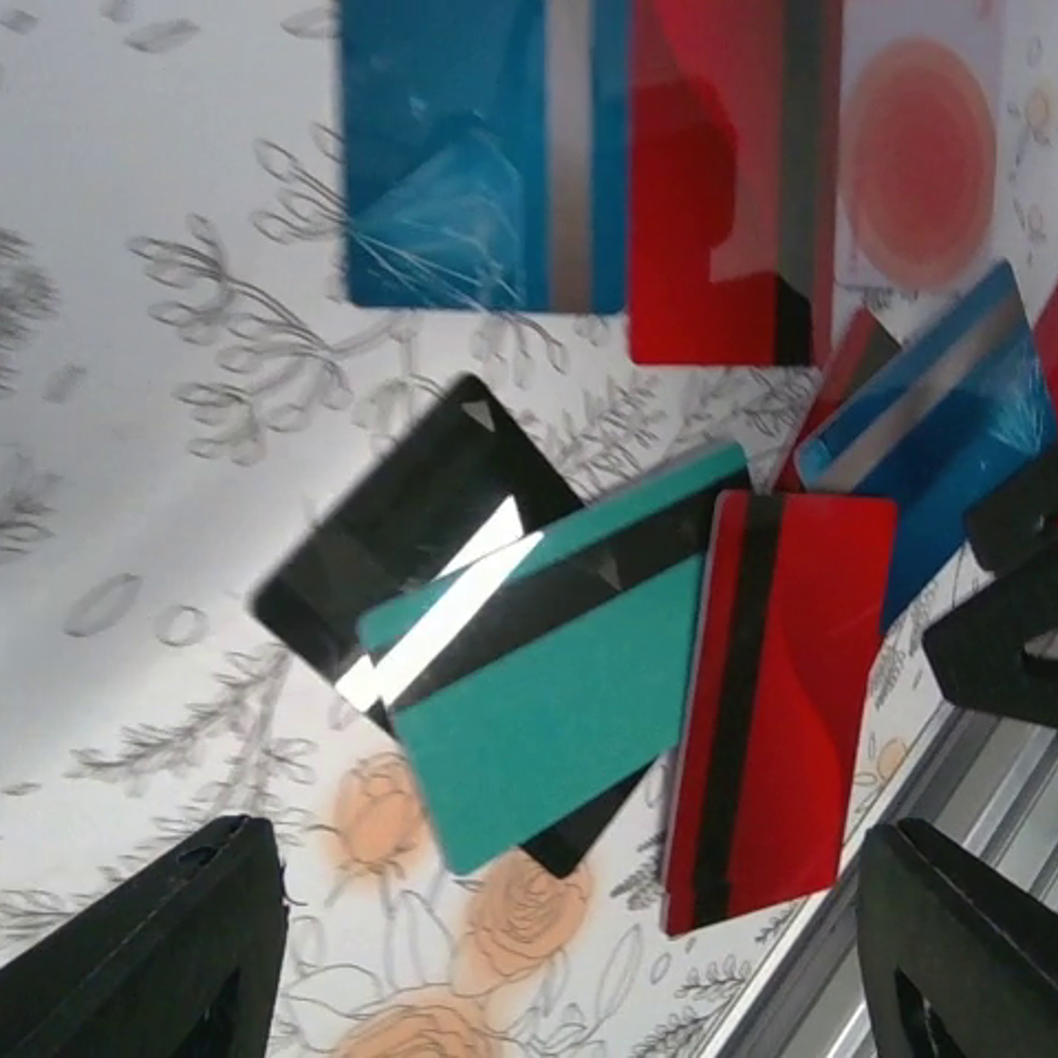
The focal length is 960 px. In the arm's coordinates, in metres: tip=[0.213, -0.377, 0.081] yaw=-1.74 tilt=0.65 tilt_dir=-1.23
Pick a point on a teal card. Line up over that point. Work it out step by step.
Teal card: at (565, 662)
Where the gripper would land: (331, 690)
Error right in the picture ≈ 0.044 m
Error up in the picture ≈ -0.003 m
Picture right, in the arm's axes = (cos(yaw), sin(yaw)) = (cos(-1.74), sin(-1.74)) = (-0.168, -0.986)
Picture up, in the arm's axes = (-sin(yaw), cos(yaw)) = (0.986, -0.168)
Move = error right · picture right + error up · picture up = 0.044 · (-0.168, -0.986) + (-0.003) · (0.986, -0.168) = (-0.010, -0.043) m
Goal = tip + move = (0.213, -0.377) + (-0.010, -0.043) = (0.203, -0.420) m
Length of the move = √((-0.010)² + (-0.043)²) = 0.044 m
Lined up before moving (within 0.02 m)? 0.044 ≥ 0.02, so no
